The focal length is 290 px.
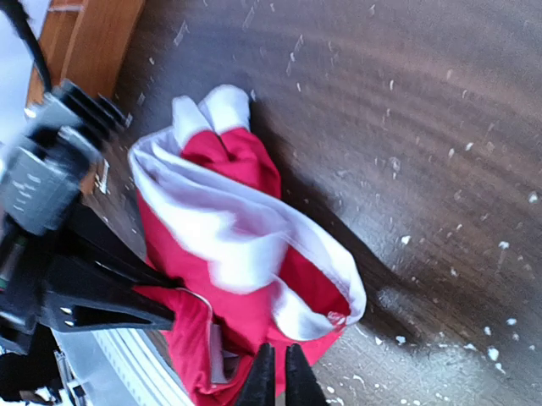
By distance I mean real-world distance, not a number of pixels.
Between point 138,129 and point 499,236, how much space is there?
0.725 ft

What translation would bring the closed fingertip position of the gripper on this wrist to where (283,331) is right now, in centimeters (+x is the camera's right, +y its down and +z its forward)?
(0.2, -0.1, 1.9)

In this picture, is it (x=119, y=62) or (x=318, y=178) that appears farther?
(x=119, y=62)

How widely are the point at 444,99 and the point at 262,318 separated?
0.110 m

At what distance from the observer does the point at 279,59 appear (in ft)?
0.398

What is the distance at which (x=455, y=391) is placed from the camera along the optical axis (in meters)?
0.086

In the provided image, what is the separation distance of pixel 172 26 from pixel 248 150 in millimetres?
123

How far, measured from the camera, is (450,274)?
8.9 cm

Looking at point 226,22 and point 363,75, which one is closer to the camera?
point 363,75

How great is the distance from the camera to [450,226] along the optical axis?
0.290 feet

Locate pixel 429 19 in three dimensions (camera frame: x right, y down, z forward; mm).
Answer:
(58, -69, 83)

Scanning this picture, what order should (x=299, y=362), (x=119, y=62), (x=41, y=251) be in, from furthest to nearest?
(x=119, y=62)
(x=41, y=251)
(x=299, y=362)

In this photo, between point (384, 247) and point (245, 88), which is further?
point (245, 88)

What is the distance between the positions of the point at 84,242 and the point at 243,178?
0.285ft

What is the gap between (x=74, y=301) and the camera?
105 millimetres

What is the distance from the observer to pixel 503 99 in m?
0.073

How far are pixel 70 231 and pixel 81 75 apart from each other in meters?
0.146

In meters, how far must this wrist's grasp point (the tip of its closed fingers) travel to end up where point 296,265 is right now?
0.039

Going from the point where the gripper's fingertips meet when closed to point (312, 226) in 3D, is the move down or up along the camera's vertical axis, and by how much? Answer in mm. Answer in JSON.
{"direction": "up", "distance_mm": 45}

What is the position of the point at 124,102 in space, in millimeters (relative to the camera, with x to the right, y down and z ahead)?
(-124, -81, 205)

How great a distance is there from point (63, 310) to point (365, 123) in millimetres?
168

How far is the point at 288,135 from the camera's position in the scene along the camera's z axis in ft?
0.401

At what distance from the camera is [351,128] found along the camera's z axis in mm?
106

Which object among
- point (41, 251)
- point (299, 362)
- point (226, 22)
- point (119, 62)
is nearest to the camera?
point (299, 362)

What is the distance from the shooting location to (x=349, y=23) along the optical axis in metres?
0.101

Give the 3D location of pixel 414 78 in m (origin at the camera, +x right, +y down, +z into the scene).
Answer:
(0.051, -0.045, 0.090)

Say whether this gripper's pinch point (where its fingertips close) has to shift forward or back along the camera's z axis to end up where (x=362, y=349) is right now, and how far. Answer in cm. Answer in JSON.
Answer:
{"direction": "forward", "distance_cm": 1.8}
